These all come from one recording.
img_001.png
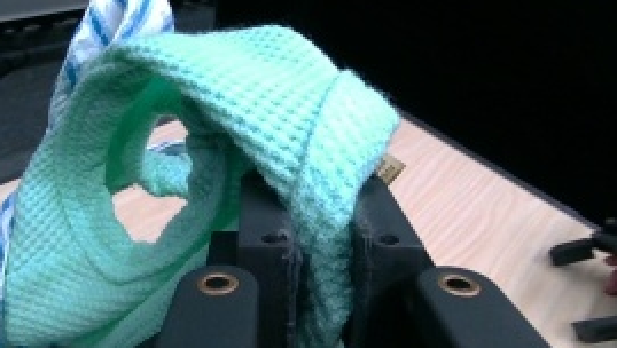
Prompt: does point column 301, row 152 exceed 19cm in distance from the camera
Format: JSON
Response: {"estimate": false}

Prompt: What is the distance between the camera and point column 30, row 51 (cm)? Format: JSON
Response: {"estimate_cm": 183.2}

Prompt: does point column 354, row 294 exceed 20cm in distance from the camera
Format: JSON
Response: {"estimate": false}

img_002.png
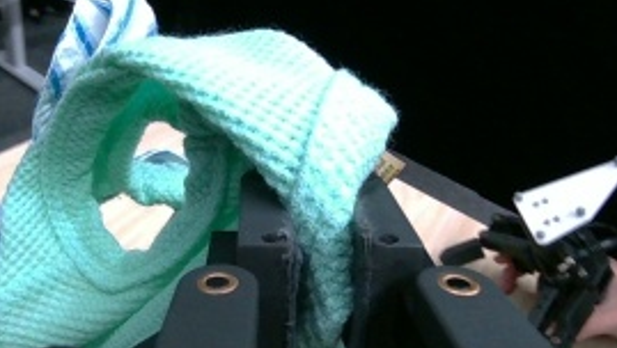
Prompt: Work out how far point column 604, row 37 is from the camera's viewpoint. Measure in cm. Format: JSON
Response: {"estimate_cm": 90.3}

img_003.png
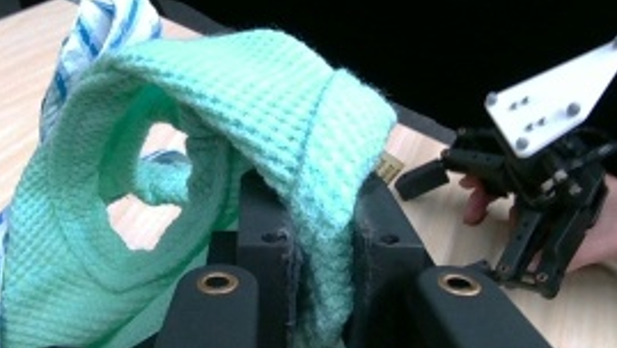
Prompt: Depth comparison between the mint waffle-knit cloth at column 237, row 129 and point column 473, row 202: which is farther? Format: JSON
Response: {"estimate": "point column 473, row 202"}

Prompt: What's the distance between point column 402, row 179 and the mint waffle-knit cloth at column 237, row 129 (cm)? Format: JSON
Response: {"estimate_cm": 33.0}

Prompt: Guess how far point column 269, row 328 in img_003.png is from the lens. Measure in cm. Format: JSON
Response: {"estimate_cm": 7.9}

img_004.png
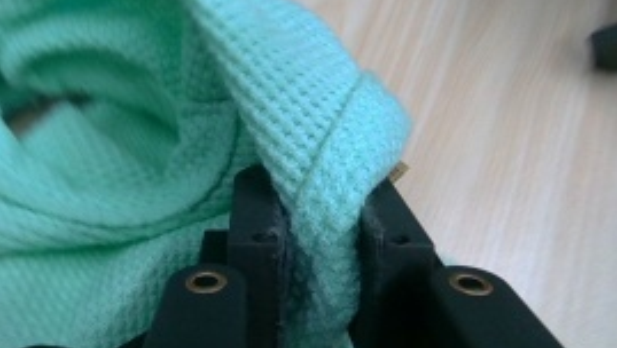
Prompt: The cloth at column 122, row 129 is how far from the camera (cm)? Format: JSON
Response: {"estimate_cm": 13.0}

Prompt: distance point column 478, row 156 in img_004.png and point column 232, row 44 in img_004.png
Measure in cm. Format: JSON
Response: {"estimate_cm": 11.1}

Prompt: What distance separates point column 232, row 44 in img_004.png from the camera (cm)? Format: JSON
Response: {"estimate_cm": 9.5}

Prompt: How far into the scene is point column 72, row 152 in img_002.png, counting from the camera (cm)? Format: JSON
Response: {"estimate_cm": 12.4}

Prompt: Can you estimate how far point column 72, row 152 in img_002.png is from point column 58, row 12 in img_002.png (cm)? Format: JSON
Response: {"estimate_cm": 248.1}

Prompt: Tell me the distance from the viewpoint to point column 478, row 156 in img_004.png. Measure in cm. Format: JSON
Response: {"estimate_cm": 17.7}

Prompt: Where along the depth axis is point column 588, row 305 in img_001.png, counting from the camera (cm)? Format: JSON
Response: {"estimate_cm": 51.7}

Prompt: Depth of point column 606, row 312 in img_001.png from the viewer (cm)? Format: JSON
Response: {"estimate_cm": 51.6}

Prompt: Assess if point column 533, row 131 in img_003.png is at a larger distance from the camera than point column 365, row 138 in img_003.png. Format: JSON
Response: {"estimate": true}

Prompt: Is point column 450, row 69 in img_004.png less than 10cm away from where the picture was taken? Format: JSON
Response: {"estimate": false}

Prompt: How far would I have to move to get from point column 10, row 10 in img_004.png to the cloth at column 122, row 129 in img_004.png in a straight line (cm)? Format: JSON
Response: {"estimate_cm": 3.9}

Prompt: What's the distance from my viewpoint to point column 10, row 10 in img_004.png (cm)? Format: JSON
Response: {"estimate_cm": 11.5}

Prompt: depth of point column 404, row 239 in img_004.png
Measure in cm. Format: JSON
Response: {"estimate_cm": 7.8}

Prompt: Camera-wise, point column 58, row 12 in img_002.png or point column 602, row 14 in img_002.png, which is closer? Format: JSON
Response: {"estimate": "point column 602, row 14 in img_002.png"}

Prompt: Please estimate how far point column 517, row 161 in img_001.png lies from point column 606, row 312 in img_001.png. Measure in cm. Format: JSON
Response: {"estimate_cm": 74.6}

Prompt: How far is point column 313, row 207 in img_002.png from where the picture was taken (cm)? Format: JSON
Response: {"estimate_cm": 8.6}

